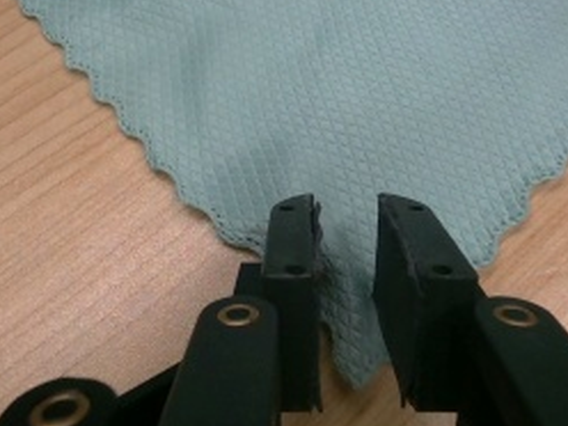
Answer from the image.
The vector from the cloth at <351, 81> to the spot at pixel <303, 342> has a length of 3 inches.
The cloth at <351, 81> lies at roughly 5 inches from the camera.
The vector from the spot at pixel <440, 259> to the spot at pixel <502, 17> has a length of 4 inches.
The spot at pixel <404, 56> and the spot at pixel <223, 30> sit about 2 inches from each other.
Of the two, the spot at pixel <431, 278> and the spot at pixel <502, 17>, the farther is the spot at pixel <502, 17>.
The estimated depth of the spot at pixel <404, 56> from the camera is 5 inches.
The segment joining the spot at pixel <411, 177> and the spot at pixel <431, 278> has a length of 2 inches.
